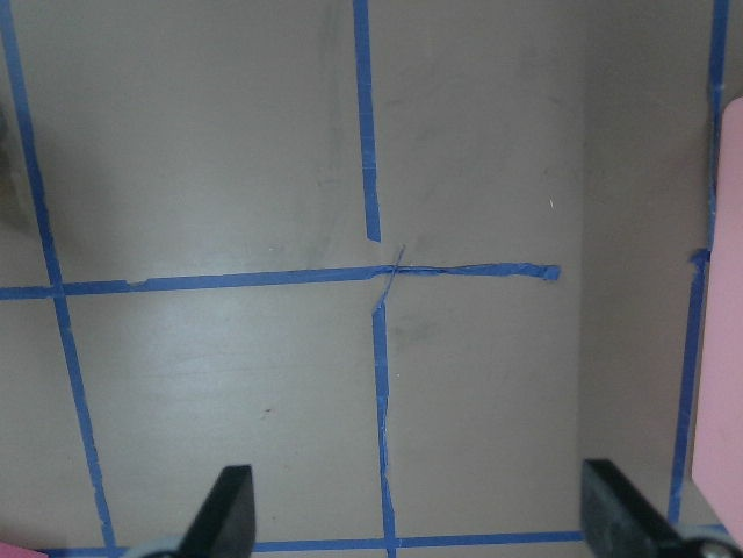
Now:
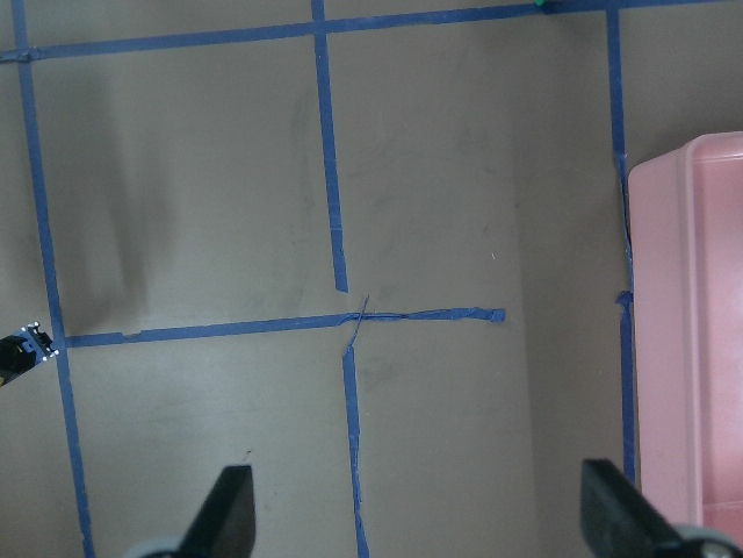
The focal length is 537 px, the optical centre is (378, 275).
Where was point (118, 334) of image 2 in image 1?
[122, 281]
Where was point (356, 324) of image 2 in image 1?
[389, 278]
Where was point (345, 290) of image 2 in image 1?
[377, 239]
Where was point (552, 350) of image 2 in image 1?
[610, 313]
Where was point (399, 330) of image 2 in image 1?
[438, 286]
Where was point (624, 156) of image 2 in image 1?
[720, 87]
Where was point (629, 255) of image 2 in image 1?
[712, 207]
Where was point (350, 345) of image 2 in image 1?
[381, 301]
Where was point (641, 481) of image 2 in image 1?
[693, 458]
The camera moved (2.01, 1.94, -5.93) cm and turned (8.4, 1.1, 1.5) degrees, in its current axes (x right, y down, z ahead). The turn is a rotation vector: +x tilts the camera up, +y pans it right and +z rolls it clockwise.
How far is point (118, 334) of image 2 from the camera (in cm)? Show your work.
Same point in image 1: (122, 281)
Lens distortion: small
With the camera's turn undone = (122, 281) rotated by (-8.4, -1.1, -1.5) degrees = (107, 368)
Shift in y = 368 - 334 = 34 px
Pixels from centre = 368 - 275 = 93 px
Depth = (focal length * move down - pixels from centre * move ahead) / shift = (537 * 1.94 - 93 * (-5.93)) / 34 = (1041.78 - (-551.49)) / 34 = 1593.27 / 34 = 46.9 cm
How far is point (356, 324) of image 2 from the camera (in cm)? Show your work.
Same point in image 1: (389, 278)
Lens distortion: small
With the camera's turn undone = (389, 278) rotated by (-8.4, -1.1, -1.5) degrees = (380, 357)
Shift in y = 357 - 324 = 33 px
Pixels from centre = 357 - 275 = 82 px
Depth = (focal length * move down - pixels from centre * move ahead) / shift = (537 * 1.94 - 82 * (-5.93)) / 33 = (1041.78 - (-486.26)) / 33 = 1528.04 / 33 = 46.3 cm
